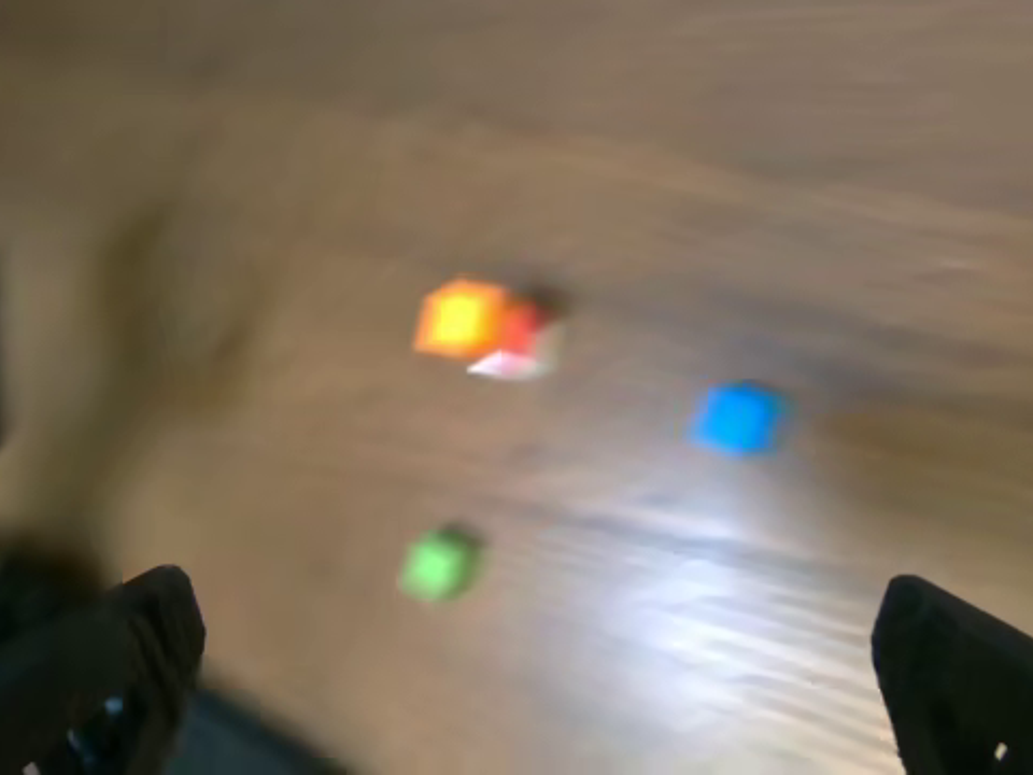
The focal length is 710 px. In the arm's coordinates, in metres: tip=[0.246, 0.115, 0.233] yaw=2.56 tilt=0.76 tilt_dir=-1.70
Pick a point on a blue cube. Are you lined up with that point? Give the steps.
Blue cube: at (739, 423)
Where the gripper would land if lowered vertically: (741, 550)
Offset right in the picture ≈ 0.004 m
Offset up in the picture ≈ 0.056 m
Picture right, in the arm's axes = (cos(yaw), sin(yaw)) = (cos(2.56), sin(2.56)) = (-0.836, 0.549)
Picture up, in the arm's axes = (-sin(yaw), cos(yaw)) = (-0.549, -0.836)
Move = offset right * picture right + offset up * picture up = 0.004 * (-0.836, 0.549) + 0.056 * (-0.549, -0.836) = (-0.034, -0.045) m
New position = tip + move = (0.246, 0.115) + (-0.034, -0.045) = (0.212, 0.070) m
Length of the move = sqrt((-0.034)^2 + (-0.045)^2) = 0.056 m
Lined up (within 0.02 m)? 0.056 >= 0.02, so no
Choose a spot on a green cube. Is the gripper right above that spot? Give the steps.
Green cube: at (442, 558)
Where the gripper would land if lowered vertically: (741, 550)
Offset right in the picture ≈ -0.151 m
Offset up in the picture ≈ -0.009 m
Picture right, in the arm's axes = (cos(yaw), sin(yaw)) = (cos(2.56), sin(2.56)) = (-0.836, 0.549)
Picture up, in the arm's axes = (-sin(yaw), cos(yaw)) = (-0.549, -0.836)
Move = offset right * picture right + offset up * picture up = -0.151 * (-0.836, 0.549) + (-0.009) * (-0.549, -0.836) = (0.131, -0.075) m
New position = tip + move = (0.246, 0.115) + (0.131, -0.075) = (0.377, 0.040) m
Length of the move = sqrt(0.131^2 + (-0.075)^2) = 0.151 m
Lined up (within 0.02 m)? 0.151 >= 0.02, so no
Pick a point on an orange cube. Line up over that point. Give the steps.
Orange cube: at (465, 304)
Where the gripper would land if lowered vertically: (741, 550)
Offset right in the picture ≈ -0.111 m
Offset up in the picture ≈ 0.108 m
Picture right, in the arm's axes = (cos(yaw), sin(yaw)) = (cos(2.56), sin(2.56)) = (-0.836, 0.549)
Picture up, in the arm's axes = (-sin(yaw), cos(yaw)) = (-0.549, -0.836)
Move = offset right * picture right + offset up * picture up = -0.111 * (-0.836, 0.549) + 0.108 * (-0.549, -0.836) = (0.034, -0.151) m
New position = tip + move = (0.246, 0.115) + (0.034, -0.151) = (0.280, -0.036) m
Length of the move = sqrt(0.034^2 + (-0.151)^2) = 0.155 m
Already lined up (within 0.02 m)? 0.155 >= 0.02, so no
